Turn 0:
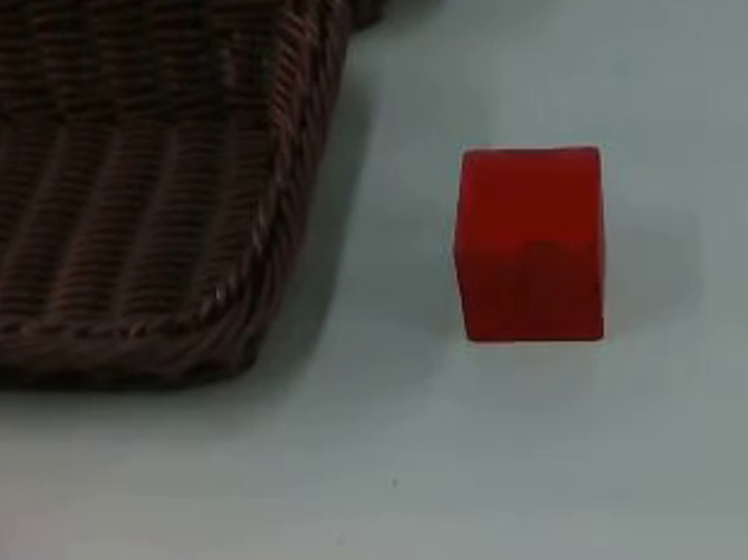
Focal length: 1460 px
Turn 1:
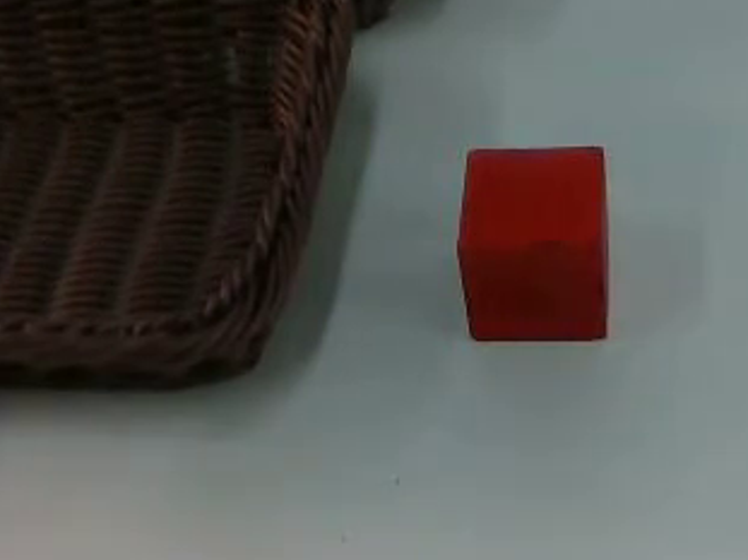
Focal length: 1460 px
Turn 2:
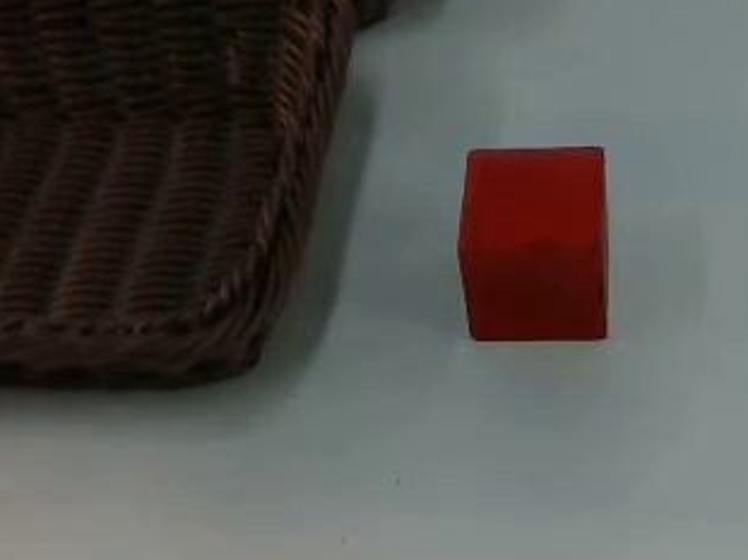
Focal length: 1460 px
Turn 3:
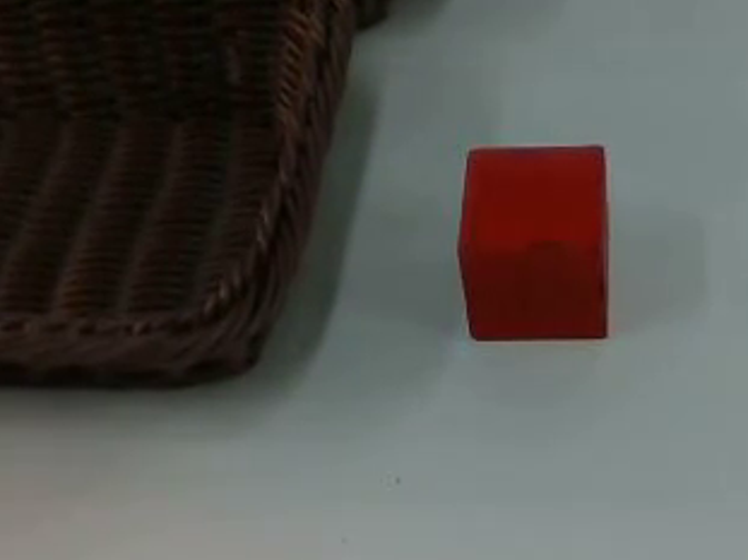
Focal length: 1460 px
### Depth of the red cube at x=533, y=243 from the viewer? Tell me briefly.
Relative to the camera, the red cube at x=533, y=243 sits at a depth of 48.2 centimetres.

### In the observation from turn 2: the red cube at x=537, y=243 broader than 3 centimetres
Yes.

